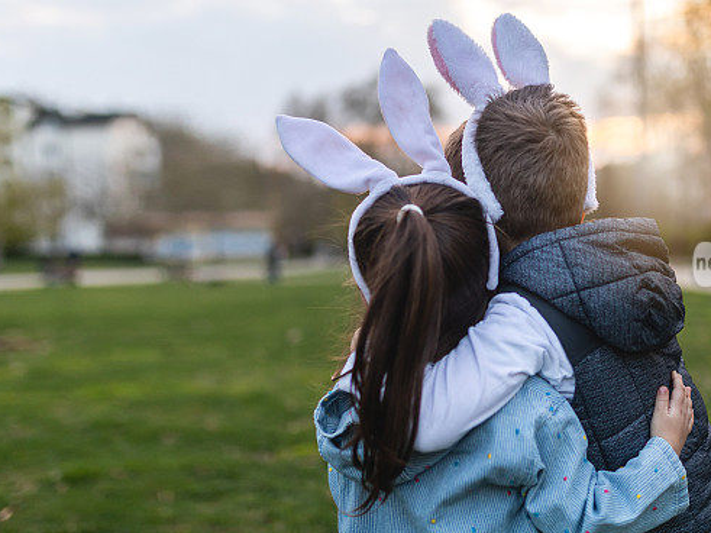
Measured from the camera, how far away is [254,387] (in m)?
8.75

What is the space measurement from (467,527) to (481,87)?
90 centimetres

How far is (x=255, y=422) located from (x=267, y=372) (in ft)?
8.63

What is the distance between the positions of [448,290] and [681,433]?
0.55 m

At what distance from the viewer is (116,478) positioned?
5576mm

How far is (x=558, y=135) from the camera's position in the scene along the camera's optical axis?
5.33 ft

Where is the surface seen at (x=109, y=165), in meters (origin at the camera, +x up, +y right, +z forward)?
(7.70, -18.69, 65.55)

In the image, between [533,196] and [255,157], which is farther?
[255,157]

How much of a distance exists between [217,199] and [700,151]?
35624 millimetres

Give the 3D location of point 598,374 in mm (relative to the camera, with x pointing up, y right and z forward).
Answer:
(-205, 462, 1546)

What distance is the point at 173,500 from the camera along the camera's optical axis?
513cm

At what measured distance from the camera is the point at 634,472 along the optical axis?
1.50m

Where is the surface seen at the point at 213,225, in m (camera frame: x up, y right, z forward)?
(2.68, -9.12, 54.95)

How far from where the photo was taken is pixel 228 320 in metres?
16.5

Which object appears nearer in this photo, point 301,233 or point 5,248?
point 5,248

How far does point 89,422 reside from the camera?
718 centimetres

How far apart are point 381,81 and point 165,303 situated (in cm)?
2036

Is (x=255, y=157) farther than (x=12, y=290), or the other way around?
(x=255, y=157)

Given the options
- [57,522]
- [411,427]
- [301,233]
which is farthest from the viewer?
[301,233]

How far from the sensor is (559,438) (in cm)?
149

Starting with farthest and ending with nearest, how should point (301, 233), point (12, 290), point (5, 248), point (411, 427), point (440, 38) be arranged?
point (301, 233) > point (5, 248) > point (12, 290) > point (440, 38) > point (411, 427)

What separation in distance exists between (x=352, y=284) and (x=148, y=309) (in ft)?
60.3

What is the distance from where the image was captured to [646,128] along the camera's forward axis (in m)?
26.9
